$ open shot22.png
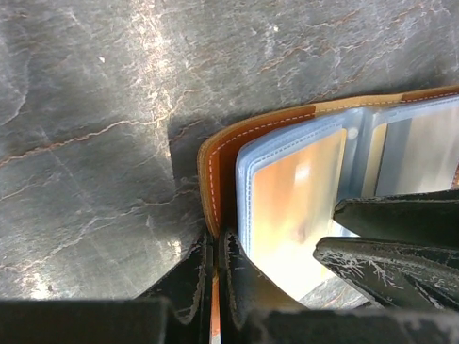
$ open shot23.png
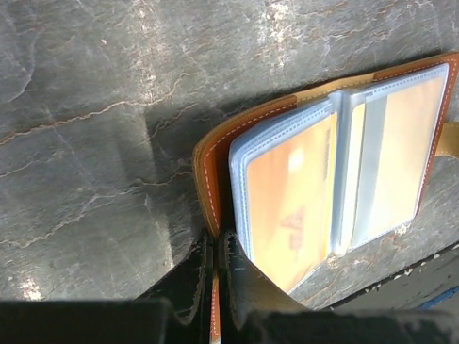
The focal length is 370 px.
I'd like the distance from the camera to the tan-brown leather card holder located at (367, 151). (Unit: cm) 17 cm
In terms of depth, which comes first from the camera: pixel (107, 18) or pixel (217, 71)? pixel (107, 18)
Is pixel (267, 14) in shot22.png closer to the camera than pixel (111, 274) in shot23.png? yep
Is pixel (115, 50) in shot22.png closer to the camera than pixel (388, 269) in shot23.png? yep
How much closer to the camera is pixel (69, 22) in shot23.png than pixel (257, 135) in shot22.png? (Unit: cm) 3 cm
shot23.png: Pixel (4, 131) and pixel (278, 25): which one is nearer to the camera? pixel (4, 131)
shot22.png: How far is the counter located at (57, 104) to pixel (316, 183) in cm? 10 cm
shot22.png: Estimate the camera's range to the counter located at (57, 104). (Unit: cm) 10 cm
